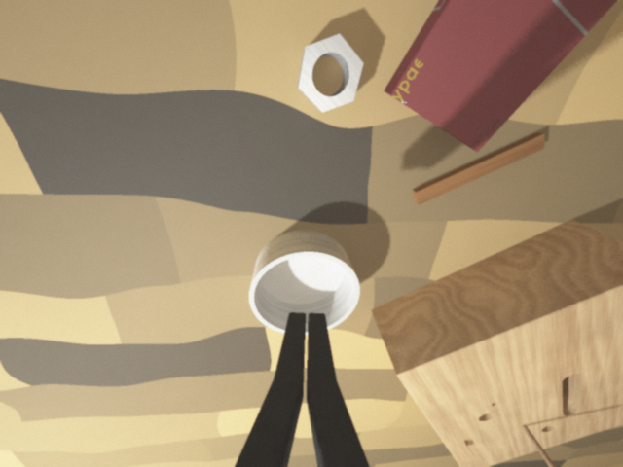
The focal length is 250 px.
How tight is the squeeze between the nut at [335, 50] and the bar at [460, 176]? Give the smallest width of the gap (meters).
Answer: ~0.066 m
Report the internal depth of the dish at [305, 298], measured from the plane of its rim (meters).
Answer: ~0.025 m
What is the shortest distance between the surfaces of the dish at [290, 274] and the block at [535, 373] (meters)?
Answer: ~0.037 m
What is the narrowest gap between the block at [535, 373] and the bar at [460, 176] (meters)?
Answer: ~0.068 m
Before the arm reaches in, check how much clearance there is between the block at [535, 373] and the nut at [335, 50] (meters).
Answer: ~0.147 m
